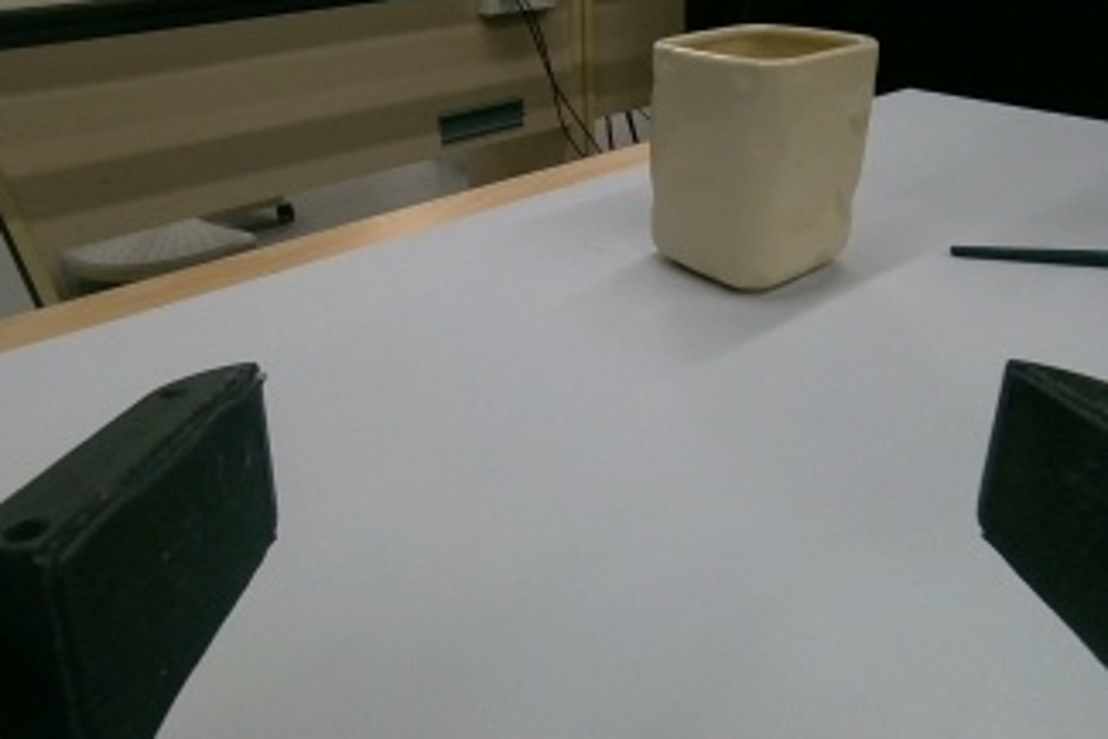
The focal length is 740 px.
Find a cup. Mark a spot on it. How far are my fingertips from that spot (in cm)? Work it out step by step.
Where the fingertips would meet: pixel (608, 394), depth ≈ 11.4 cm
Cup: pixel (764, 87), depth ≈ 30.1 cm
Ahead = object depth − fingertip depth = 30.1 − 11.4 = 18.7 cm
Right of the fingertips ≈ 8.0 cm
Down from the fingertips ≈ -11.3 cm
Distance = √(ahead² + right² + down²) = √(18.7² + 8.0² + (-11.3)²) = 23.3 cm
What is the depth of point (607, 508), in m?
0.238
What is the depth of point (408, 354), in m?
0.326
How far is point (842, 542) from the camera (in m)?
0.220
